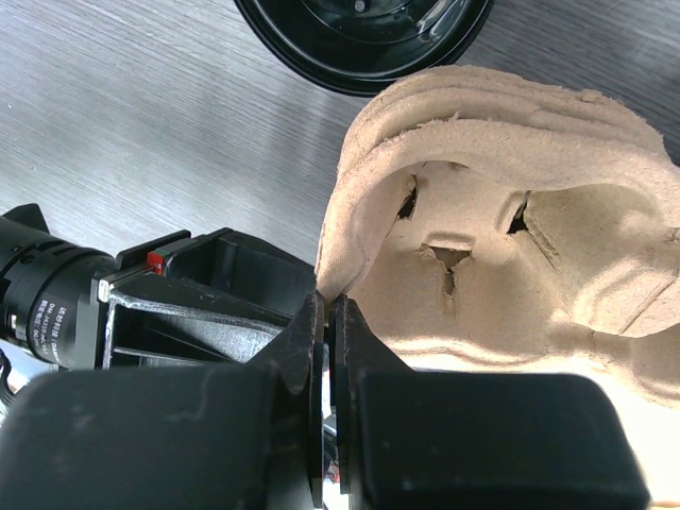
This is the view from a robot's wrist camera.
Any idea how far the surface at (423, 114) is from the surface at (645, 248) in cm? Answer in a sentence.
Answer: The actual distance between the surface at (423, 114) and the surface at (645, 248) is close to 7.7 cm.
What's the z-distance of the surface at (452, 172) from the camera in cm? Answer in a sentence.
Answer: The surface at (452, 172) has a depth from the camera of 15.7 cm.
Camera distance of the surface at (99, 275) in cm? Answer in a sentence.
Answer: In camera coordinates, the surface at (99, 275) has a depth of 16.6 cm.
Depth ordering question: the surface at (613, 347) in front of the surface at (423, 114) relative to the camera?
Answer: No.
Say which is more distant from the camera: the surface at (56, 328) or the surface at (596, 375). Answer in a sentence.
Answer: Between the surface at (56, 328) and the surface at (596, 375), the more distant from the lens is the surface at (56, 328).
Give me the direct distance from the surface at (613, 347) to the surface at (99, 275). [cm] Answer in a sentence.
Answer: The surface at (99, 275) lies at a distance from the surface at (613, 347) of about 19.8 cm.
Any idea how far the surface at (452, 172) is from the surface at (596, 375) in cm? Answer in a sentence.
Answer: The actual distance between the surface at (452, 172) and the surface at (596, 375) is close to 9.2 cm.
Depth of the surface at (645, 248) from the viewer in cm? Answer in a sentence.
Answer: The distance from the camera to the surface at (645, 248) comes out to 12.3 cm.
